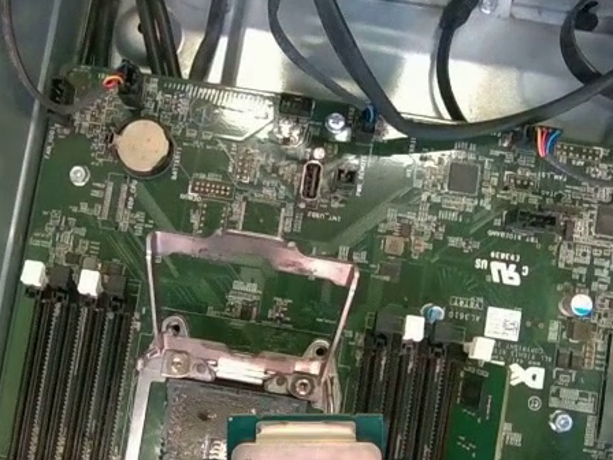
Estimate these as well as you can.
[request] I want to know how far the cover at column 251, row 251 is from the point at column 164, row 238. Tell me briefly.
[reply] ~3.3 cm
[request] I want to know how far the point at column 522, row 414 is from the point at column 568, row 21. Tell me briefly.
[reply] ~14.9 cm
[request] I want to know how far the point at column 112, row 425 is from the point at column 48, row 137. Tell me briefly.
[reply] ~11.3 cm
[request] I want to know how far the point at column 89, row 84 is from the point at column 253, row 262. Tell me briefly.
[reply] ~9.5 cm
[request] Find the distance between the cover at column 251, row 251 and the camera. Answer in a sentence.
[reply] I'd estimate 20.5 cm.
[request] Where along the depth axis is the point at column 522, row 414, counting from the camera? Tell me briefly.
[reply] Maybe 20.2 cm.
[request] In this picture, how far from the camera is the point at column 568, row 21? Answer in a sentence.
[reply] That's 21.5 cm.
